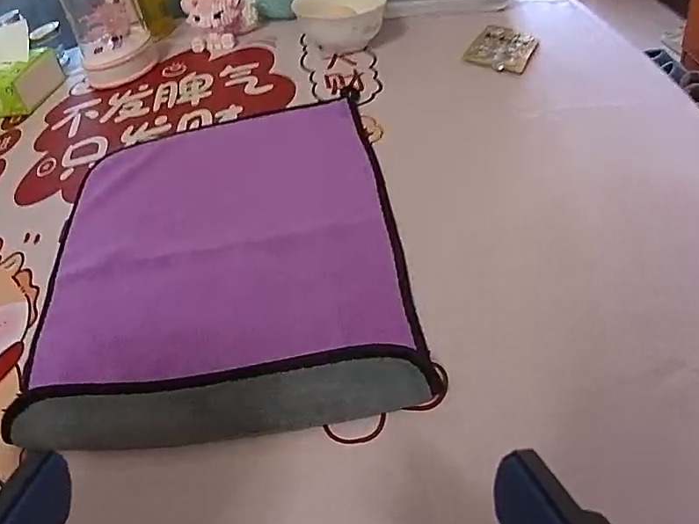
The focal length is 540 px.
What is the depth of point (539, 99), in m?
0.497
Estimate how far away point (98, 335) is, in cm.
39.8
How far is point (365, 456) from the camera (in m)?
0.311
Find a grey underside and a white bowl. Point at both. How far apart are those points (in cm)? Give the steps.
Grey underside: at (360, 387), depth ≈ 32.4 cm
White bowl: at (341, 18), depth ≈ 54.7 cm
Difference across the image ≈ 37.2 cm
Depth difference = 54.7 - 32.4 = 22.3 cm
Total distance = √(difference across the image² + depth difference²) = √(37.2² + 22.3²) = 43.4 cm
